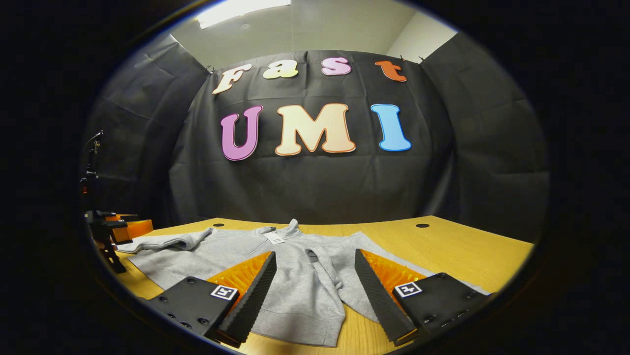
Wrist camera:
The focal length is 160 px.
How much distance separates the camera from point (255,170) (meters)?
Roughly 0.735 m.
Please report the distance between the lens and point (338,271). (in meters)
Roughly 0.239 m.
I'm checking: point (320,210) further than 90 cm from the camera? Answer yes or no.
No.
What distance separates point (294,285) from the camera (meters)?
Roughly 0.200 m.
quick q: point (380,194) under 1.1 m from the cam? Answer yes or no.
Yes.
